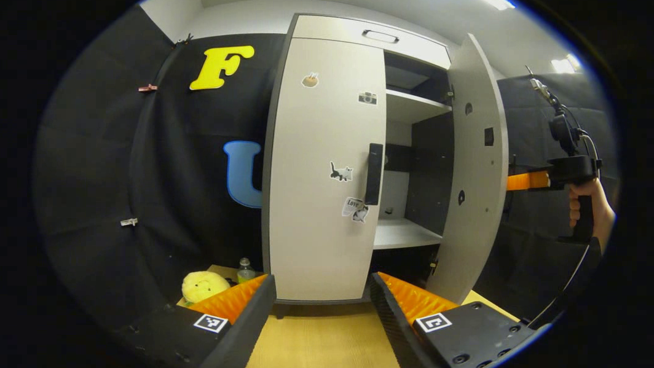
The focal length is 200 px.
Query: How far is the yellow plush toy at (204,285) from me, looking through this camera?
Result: Its depth is about 47.3 centimeters.
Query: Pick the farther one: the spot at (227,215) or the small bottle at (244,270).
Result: Looks like the spot at (227,215).
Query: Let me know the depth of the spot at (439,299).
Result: Approximately 8.8 centimeters.
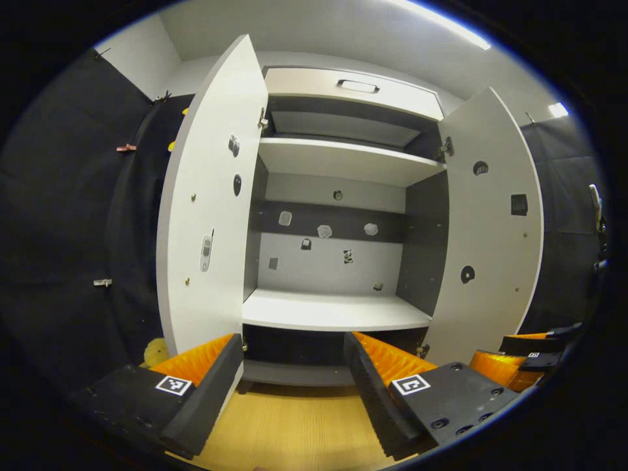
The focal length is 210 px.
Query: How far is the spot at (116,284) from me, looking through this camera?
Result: Its depth is about 62.8 centimeters.
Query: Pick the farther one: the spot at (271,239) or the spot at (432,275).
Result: Looks like the spot at (271,239).
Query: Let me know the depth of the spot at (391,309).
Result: Approximately 56.1 centimeters.
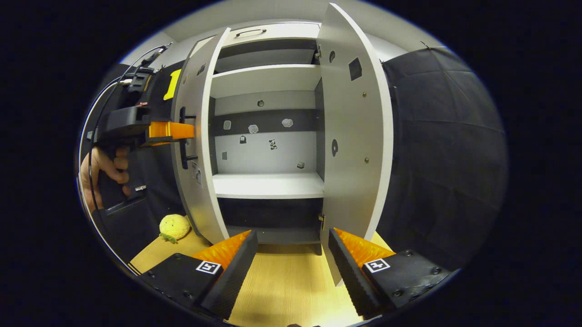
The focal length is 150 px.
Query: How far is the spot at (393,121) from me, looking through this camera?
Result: Its depth is about 76.1 centimeters.
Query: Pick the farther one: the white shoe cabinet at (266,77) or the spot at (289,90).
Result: Looks like the spot at (289,90).
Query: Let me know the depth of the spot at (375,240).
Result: Approximately 50.1 centimeters.
